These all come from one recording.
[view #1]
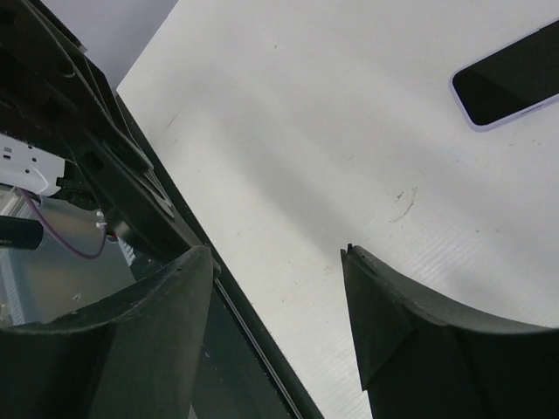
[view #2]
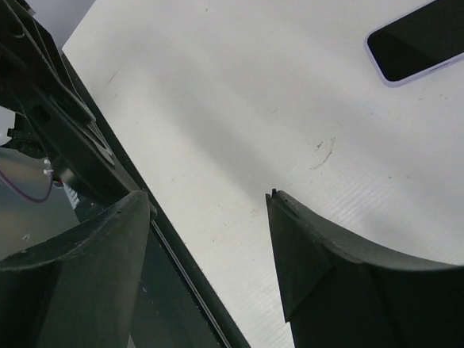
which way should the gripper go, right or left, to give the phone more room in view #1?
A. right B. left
B

